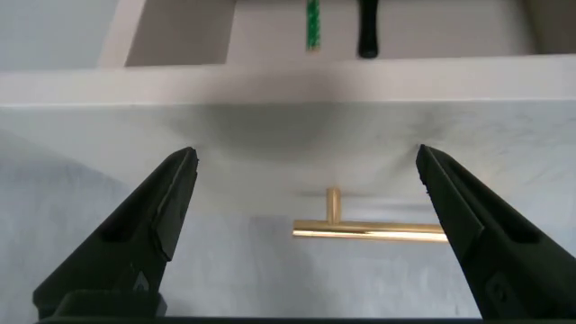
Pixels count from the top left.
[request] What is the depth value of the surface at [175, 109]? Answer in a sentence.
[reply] From the look of it, the surface at [175, 109] is 11.1 centimeters from the camera.
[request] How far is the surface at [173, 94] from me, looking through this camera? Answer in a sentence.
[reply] The camera sees the surface at [173, 94] at a depth of 10.9 centimeters.
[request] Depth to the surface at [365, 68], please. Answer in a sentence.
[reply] Measured from the camera, the surface at [365, 68] is 10.5 centimeters away.
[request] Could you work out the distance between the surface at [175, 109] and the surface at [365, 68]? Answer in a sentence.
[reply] The distance separating the surface at [175, 109] and the surface at [365, 68] is roughly 7.1 centimeters.
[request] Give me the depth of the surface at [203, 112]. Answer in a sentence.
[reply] The camera depth at the surface at [203, 112] is 11.1 centimeters.
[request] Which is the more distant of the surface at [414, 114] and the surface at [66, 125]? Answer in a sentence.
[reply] Of the two, the surface at [414, 114] and the surface at [66, 125], the farther is the surface at [66, 125].
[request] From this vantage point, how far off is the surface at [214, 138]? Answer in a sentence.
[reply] The surface at [214, 138] sits 12.9 centimeters from the camera.
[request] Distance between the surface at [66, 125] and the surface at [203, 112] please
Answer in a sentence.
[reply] The direct distance between the surface at [66, 125] and the surface at [203, 112] works out to 6.9 centimeters.
